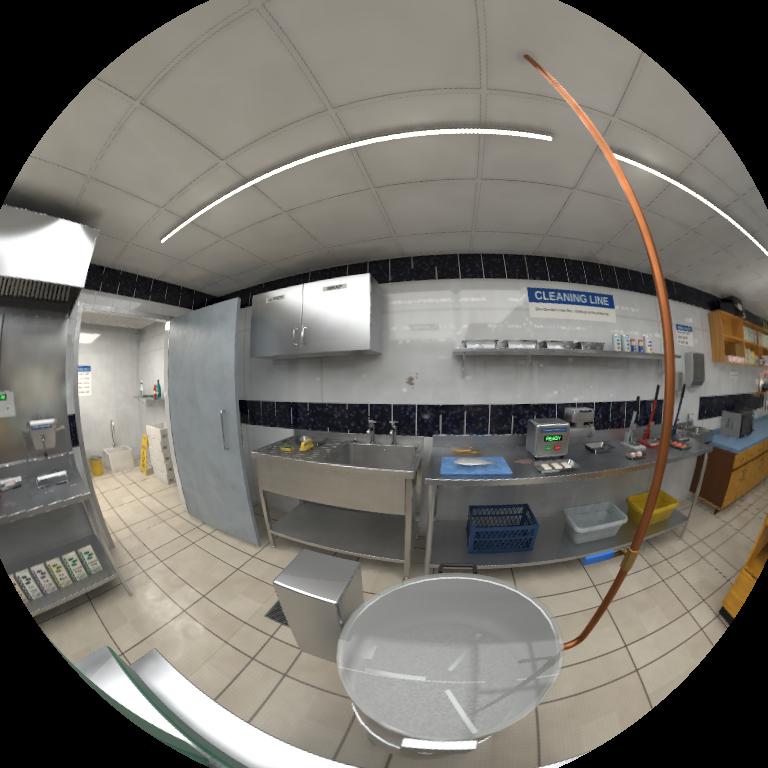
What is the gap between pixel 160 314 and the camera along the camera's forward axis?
1.743 m

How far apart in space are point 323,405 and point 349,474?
2.789 ft

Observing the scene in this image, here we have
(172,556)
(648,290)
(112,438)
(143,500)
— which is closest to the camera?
(172,556)

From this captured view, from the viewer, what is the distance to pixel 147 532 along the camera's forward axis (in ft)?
4.512

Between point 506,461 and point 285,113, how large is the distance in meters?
2.150

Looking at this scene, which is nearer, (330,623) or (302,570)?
(330,623)

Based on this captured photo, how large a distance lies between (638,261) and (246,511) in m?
4.015

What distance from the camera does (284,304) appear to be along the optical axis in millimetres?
1871

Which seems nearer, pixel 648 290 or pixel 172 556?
pixel 172 556

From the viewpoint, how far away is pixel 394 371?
2015 millimetres

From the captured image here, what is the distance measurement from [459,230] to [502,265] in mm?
523

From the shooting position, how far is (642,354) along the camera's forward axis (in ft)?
4.045

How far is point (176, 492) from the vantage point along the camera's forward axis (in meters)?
2.308

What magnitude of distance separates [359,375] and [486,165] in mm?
1739

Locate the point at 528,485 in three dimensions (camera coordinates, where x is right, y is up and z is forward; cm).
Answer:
(120.3, -84.5, 176.5)

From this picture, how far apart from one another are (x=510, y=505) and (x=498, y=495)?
0.651 ft

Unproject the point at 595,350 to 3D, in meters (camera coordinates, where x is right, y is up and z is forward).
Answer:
(1.506, 0.239, 1.360)

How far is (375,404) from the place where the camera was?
81.13 inches

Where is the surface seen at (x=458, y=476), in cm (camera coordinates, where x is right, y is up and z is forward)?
(41.4, -51.4, 130.9)

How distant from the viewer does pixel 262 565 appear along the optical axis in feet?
4.799

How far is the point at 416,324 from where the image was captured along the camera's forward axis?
1.958 m

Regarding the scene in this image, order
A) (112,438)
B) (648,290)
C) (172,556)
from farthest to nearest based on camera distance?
(112,438) > (648,290) > (172,556)

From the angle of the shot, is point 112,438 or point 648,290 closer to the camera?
point 648,290
